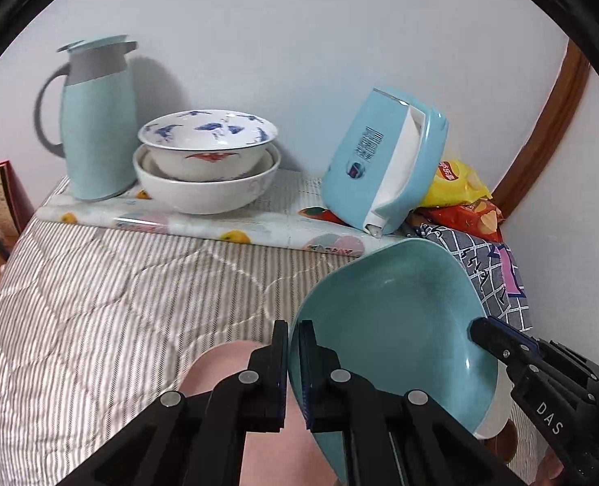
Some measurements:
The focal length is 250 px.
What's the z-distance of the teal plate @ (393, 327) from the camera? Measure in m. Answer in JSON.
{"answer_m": 0.152}
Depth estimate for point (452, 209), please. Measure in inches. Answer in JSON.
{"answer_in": 15.6}
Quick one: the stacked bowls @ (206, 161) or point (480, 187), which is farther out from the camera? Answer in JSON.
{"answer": "point (480, 187)"}
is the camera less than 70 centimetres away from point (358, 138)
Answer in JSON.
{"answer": true}
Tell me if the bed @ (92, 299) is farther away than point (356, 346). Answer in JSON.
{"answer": true}
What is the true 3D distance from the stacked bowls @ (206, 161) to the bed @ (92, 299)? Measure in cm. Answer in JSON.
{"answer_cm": 19.7}
